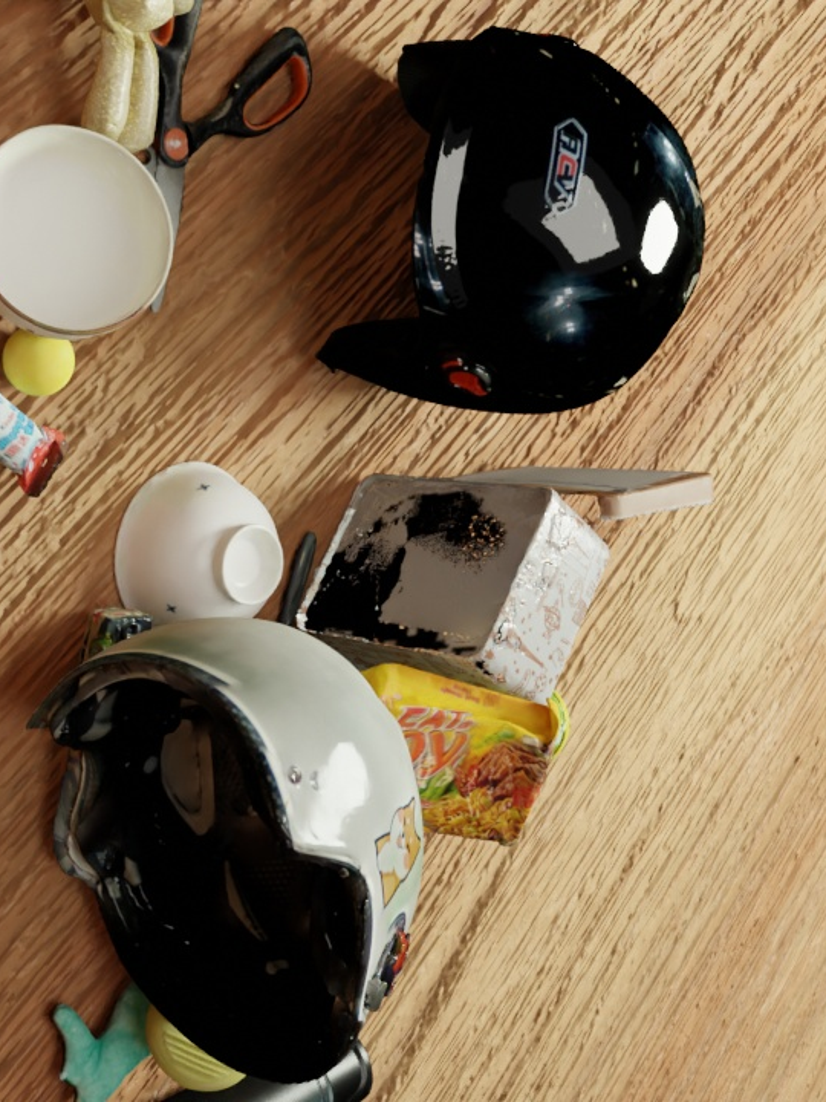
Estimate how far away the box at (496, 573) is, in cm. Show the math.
Endpoints: (285, 620), (710, 484)
Actual size ~ 30.6 cm
Size in pixels = sqrt((710 - 285)**2 + (620 - 484)**2) = 446 px
Focal length ~ 1400 px
Distance from the camera = focal length * actual size / size in pixels = 1400 * 30.6 / 446 = 96.1 cm
